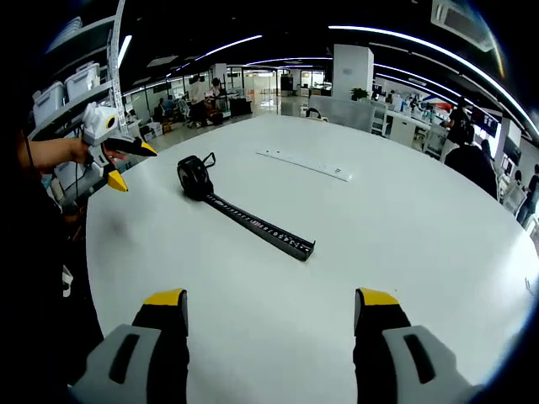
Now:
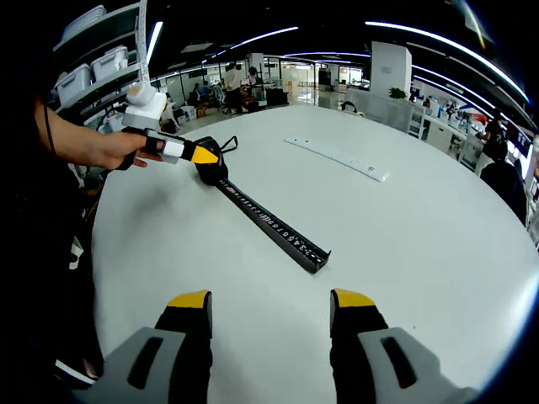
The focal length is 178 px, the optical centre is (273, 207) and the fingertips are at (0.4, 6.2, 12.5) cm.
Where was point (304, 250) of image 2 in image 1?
[293, 244]
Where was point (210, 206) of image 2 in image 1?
[200, 219]
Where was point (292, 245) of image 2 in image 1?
[283, 241]
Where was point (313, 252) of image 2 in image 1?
[301, 244]
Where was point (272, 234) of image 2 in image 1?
[264, 235]
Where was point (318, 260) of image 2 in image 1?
[306, 250]
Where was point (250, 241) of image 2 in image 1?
[241, 243]
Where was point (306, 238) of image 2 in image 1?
[293, 234]
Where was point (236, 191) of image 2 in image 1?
[224, 203]
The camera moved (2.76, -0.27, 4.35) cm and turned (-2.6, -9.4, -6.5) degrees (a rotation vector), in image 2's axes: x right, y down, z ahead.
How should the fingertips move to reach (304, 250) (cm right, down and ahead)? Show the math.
Match in image 1: (293, 244)
Lens distortion: small
Without the rotation = (293, 244) rotated by (2.6, 9.4, 6.5) degrees = (319, 240)
Shift in x = 319 - 304 = 15 px
Pixels from centre = 319 - 273 = 46 px
Depth = (focal length · move right - pixels from centre · move ahead) / shift = (178 · 2.76 - 46 · 4.35) / 15 = (491.28 - 200.1) / 15 = 291.18 / 15 = 19.4 cm
Right of the camera ≈ 3.5 cm
Down from the camera ≈ 4.8 cm
From the fingertips = (right, down, depth) - fingertips = (3.5, 4.8, 19.4) - (0.4, 6.2, 12.5) = (3.1, -1.4, 6.9) cm
Between the fingers? no
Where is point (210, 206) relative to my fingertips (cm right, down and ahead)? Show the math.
Match in image 1: (200, 219)
Lens distortion: too large to triangulate
Depth ≈ 28.7 cm
Right of the camera ≈ -10.5 cm
Down from the camera ≈ -0.2 cm
From the fingertips = (right, down, depth) - fingertips = (-10.5, -0.2, 28.7) - (0.4, 6.2, 12.5) = (-10.9, -6.4, 16.2) cm
Between the fingers? no
